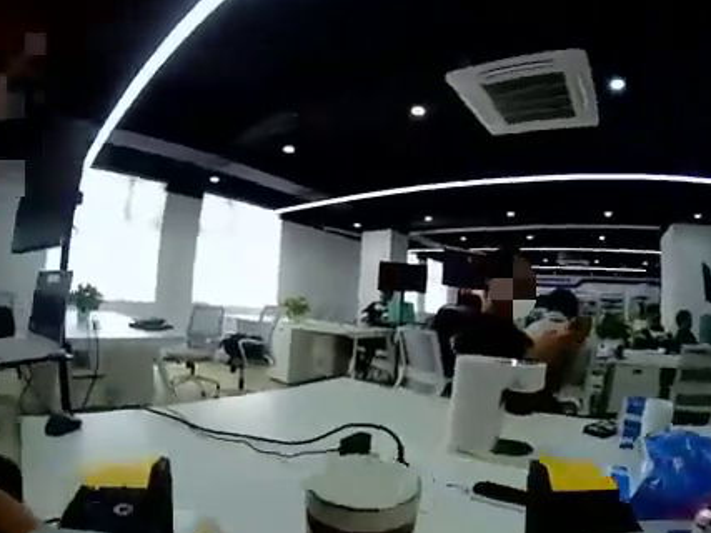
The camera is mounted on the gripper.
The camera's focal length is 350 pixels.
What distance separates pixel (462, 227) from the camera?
The camera is 243.2 in from pixel (462, 227).
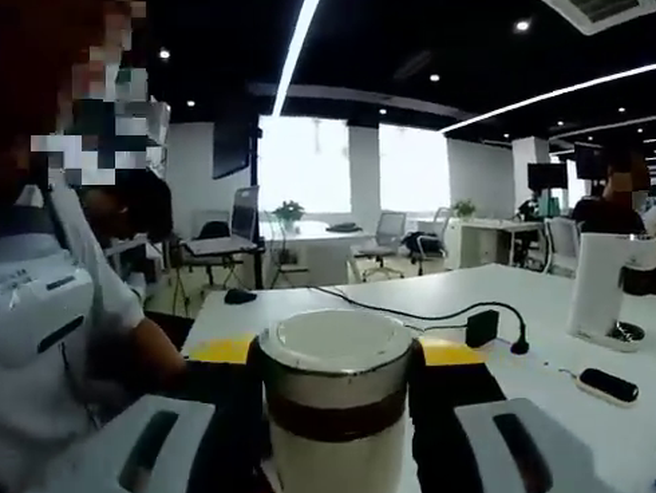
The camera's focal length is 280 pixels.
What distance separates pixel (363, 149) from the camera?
The camera is 208.4 in from pixel (363, 149).
